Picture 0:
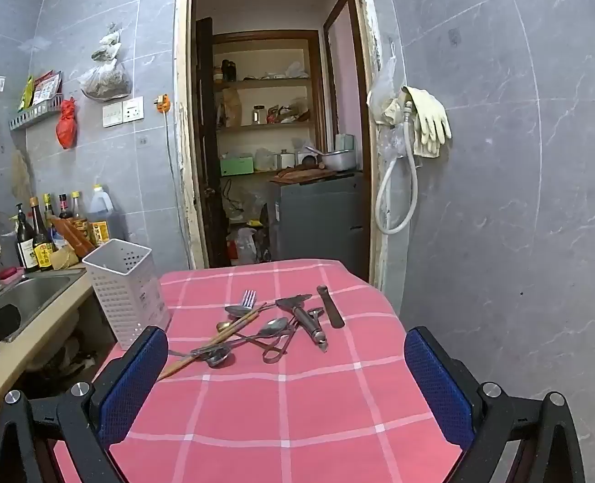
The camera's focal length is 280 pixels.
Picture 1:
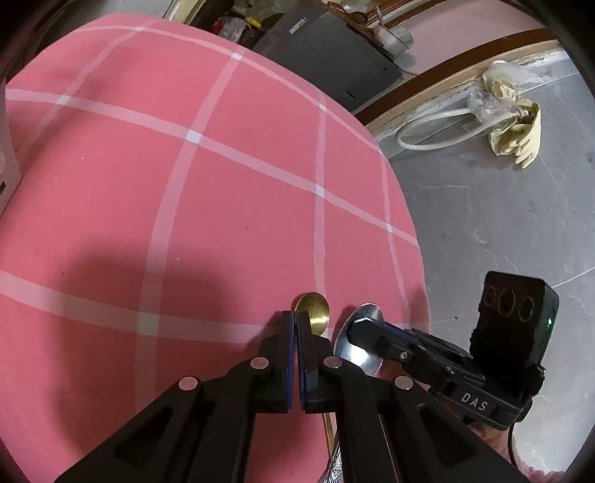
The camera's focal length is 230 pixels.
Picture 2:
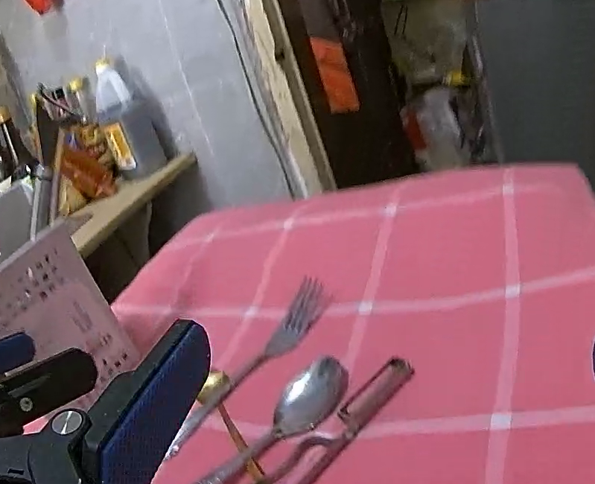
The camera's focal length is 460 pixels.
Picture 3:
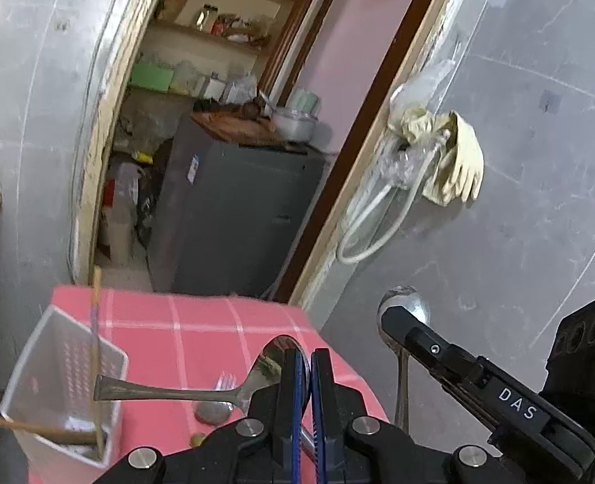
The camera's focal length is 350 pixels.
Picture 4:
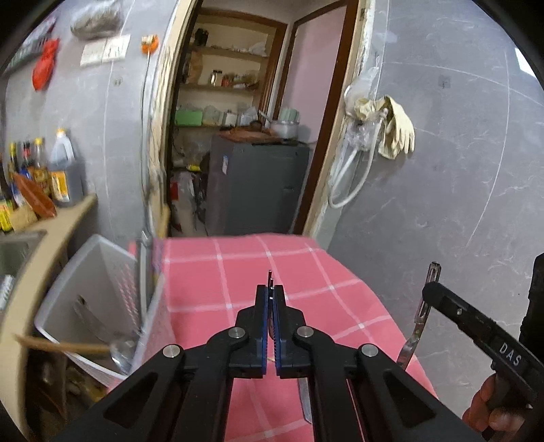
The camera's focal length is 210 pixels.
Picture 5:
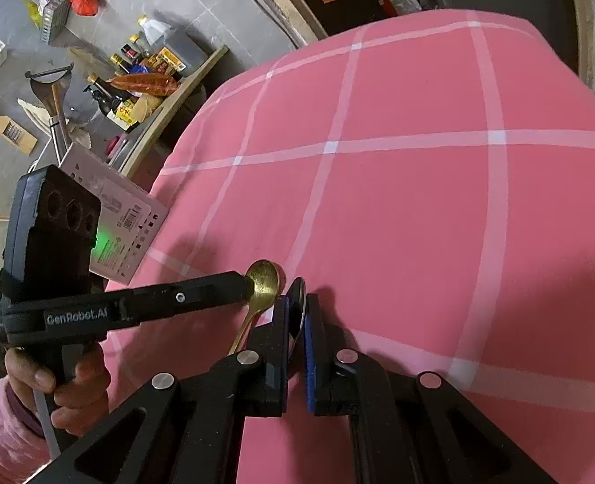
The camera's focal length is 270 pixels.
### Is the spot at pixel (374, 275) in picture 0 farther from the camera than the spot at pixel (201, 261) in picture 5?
yes

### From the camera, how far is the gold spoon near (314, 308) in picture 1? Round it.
0.13 meters

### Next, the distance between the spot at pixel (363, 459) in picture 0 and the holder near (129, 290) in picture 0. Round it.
0.37 meters

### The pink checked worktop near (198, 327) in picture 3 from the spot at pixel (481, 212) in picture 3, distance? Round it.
0.70 meters

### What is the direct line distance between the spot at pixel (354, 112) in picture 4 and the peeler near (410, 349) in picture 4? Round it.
0.84 meters

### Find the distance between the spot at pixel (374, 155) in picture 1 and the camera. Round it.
0.24 meters

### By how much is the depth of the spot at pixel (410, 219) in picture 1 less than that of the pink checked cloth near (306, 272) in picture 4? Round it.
0.14 meters

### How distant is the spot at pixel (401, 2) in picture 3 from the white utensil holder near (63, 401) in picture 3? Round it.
1.57 meters

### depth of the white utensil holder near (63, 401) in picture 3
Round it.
0.27 meters

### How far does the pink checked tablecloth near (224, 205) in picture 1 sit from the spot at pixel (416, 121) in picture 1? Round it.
0.61 meters

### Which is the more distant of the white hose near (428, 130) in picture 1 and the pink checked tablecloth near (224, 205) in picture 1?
the white hose

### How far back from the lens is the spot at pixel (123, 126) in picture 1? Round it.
0.08 meters

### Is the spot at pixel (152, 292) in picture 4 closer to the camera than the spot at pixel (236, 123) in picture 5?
yes

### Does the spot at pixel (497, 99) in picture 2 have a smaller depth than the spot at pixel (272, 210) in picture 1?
no

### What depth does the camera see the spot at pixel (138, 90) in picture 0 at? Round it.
0.78 meters

